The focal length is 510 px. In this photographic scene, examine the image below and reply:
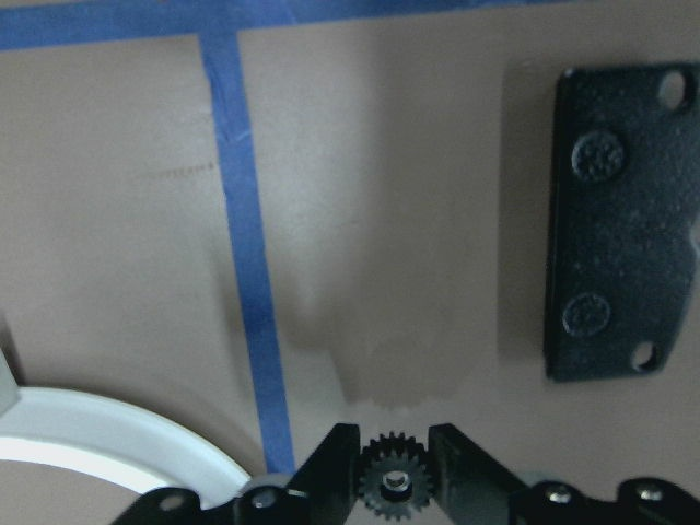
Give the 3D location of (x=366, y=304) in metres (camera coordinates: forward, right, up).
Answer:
(0.156, 0.004, -0.012)

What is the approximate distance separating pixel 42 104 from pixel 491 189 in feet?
0.410

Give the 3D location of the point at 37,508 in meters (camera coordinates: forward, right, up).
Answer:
(0.180, -0.113, -0.087)

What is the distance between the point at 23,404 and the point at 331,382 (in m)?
0.094

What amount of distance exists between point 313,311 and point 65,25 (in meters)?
0.101

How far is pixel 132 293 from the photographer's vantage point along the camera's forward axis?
0.154m

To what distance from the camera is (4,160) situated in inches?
5.53

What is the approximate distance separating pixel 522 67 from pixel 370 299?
0.077m

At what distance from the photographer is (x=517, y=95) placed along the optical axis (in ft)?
0.447

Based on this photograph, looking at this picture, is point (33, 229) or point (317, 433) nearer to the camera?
point (33, 229)

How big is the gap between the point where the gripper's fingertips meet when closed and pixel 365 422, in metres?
0.013

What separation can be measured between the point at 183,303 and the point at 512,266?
0.100 meters

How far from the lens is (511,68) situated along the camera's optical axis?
0.439 feet

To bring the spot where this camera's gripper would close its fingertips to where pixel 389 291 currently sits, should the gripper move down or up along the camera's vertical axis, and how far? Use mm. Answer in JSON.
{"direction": "up", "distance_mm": 49}

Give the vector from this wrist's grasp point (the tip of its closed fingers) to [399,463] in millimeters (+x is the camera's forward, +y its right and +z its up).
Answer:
(-32, -1, 7)

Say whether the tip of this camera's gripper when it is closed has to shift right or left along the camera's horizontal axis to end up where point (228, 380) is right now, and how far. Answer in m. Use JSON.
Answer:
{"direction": "left", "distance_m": 0.053}

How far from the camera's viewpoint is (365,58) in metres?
0.133

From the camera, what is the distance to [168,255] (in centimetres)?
15.0

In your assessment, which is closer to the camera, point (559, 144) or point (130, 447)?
point (559, 144)

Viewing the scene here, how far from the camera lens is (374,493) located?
11.1 cm

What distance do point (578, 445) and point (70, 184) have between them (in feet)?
0.593

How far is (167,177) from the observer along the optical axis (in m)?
0.142

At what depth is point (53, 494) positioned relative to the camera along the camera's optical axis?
17.8cm

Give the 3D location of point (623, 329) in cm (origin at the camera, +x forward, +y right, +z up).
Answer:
(14.7, 7.9, -1.9)

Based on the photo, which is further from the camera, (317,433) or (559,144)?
(317,433)
